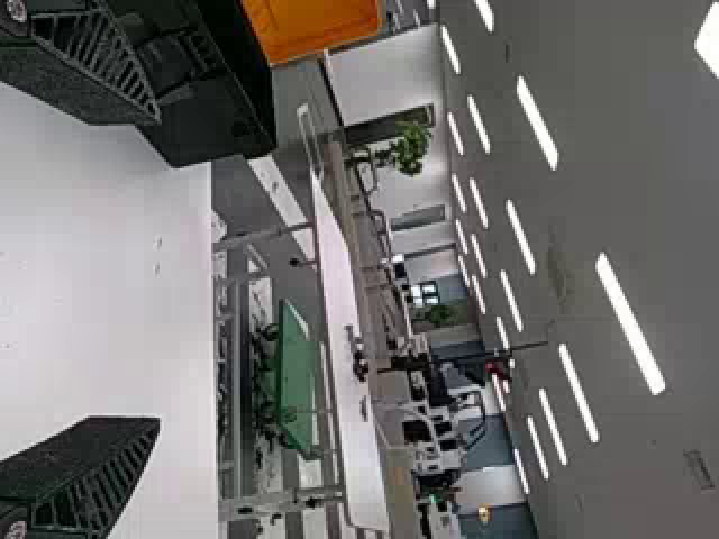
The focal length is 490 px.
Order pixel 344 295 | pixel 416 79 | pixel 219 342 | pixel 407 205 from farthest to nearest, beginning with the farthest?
pixel 407 205
pixel 416 79
pixel 219 342
pixel 344 295

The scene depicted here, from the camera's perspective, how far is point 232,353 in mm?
2452

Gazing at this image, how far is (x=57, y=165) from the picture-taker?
17.03 inches

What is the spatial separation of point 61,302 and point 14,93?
0.18 m

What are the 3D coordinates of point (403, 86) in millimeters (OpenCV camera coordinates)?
(834, -3534, 9415)

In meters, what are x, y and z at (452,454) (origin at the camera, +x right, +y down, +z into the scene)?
(1.817, 3.639, 9.640)

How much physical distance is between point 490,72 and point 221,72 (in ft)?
23.24

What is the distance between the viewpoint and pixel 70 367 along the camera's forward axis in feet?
1.29

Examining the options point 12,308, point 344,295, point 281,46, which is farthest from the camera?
point 344,295

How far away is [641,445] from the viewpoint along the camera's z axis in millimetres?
4647

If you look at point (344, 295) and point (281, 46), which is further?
point (344, 295)

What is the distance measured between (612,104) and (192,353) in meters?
4.14

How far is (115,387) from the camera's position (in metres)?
0.44

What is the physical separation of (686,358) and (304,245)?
123.89 inches

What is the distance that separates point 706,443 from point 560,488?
555.0 cm

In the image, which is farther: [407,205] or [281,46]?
[407,205]

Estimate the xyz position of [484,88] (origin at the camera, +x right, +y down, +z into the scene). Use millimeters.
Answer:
(1857, -2710, 7347)

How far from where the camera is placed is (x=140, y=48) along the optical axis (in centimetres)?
47.6

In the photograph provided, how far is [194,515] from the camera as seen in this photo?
20.33 inches

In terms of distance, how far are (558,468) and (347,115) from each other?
7.43 m

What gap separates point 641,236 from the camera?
381.8cm

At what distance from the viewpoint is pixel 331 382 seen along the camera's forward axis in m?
1.42

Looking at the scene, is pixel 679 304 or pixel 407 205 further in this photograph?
pixel 407 205
